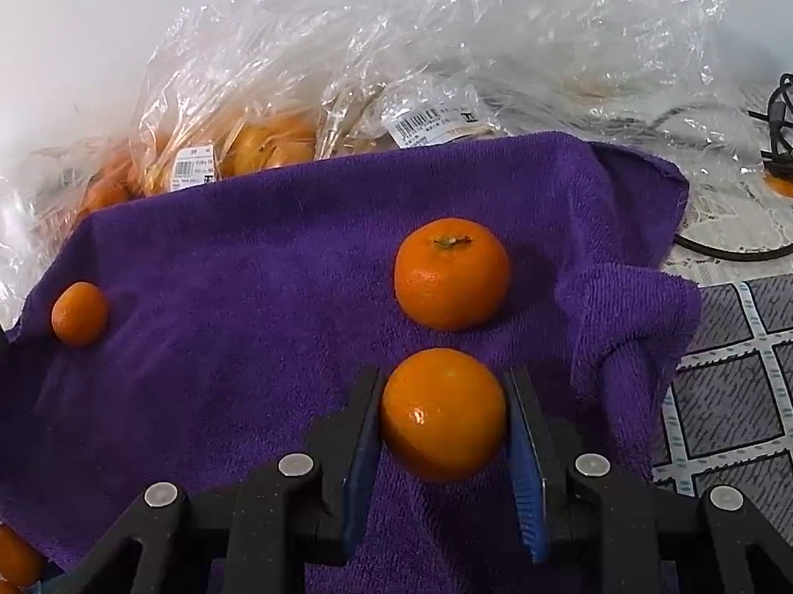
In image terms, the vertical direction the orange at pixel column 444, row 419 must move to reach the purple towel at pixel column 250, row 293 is up.
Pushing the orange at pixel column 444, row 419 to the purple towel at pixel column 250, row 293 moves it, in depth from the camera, farther
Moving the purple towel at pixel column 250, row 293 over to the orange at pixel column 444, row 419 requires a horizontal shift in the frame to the right.
